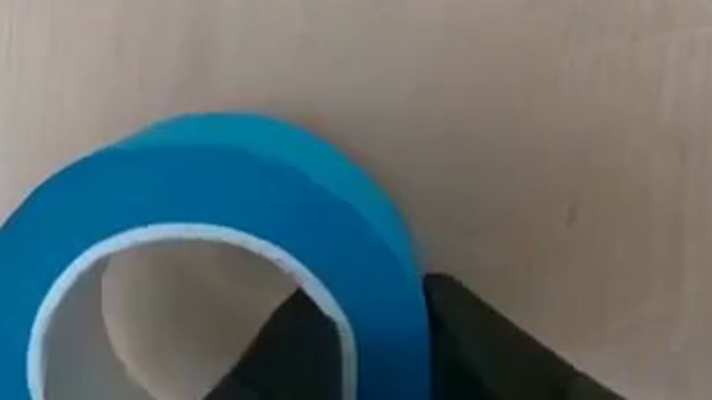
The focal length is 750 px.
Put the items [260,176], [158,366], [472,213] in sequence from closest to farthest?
1. [260,176]
2. [472,213]
3. [158,366]

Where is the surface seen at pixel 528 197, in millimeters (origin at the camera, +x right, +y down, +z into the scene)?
(24, 0, 109)

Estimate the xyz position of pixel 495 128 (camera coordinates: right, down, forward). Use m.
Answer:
(0.020, -0.010, 0.108)

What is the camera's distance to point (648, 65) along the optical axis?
101mm

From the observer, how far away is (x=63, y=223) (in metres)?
0.092

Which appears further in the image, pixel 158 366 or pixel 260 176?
pixel 158 366

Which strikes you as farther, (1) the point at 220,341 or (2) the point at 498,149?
(1) the point at 220,341

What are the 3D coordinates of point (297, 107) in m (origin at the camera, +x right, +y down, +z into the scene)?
(-0.009, -0.015, 0.117)

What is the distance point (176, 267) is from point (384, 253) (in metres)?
0.052

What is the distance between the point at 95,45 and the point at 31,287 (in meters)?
0.050

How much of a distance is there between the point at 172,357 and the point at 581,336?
0.070 metres

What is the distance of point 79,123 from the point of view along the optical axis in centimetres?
13.0

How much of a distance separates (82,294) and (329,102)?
0.151 ft

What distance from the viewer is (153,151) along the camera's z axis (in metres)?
0.090

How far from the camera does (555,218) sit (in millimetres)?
108

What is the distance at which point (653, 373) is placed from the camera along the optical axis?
10.8 cm

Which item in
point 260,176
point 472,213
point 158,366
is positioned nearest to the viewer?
point 260,176

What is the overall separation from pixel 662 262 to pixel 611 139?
0.059ft

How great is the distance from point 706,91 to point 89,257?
0.082m

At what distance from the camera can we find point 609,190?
0.106m

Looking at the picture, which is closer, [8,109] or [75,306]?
[75,306]

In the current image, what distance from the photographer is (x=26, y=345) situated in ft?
0.316

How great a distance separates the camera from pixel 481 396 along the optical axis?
0.075 metres
